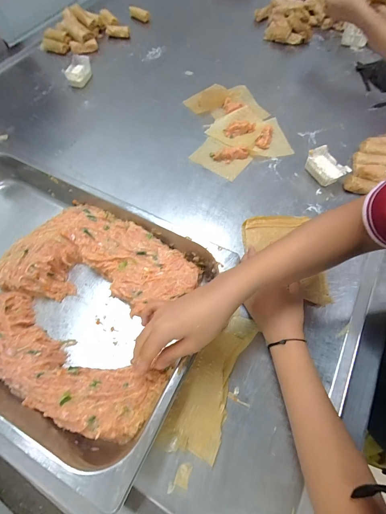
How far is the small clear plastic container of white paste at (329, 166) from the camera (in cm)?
52.2
